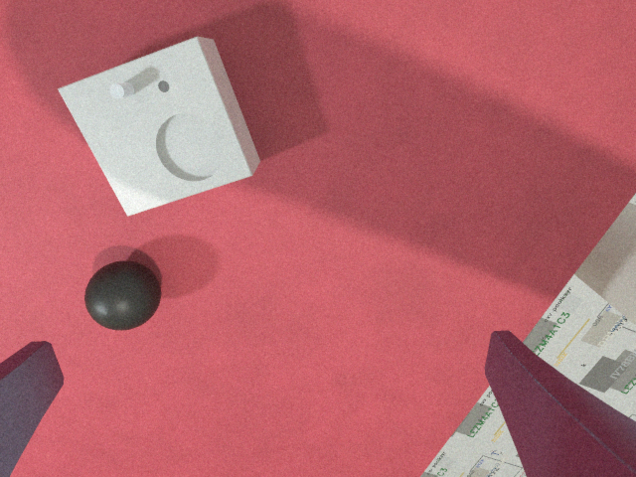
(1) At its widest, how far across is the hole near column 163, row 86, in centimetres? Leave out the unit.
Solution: 0.5
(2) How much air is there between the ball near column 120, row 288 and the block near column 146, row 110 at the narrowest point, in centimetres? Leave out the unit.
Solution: 3.7
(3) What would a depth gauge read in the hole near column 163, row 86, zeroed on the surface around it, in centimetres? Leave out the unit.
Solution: 0.3
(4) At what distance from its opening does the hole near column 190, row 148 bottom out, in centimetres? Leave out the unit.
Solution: 0.3
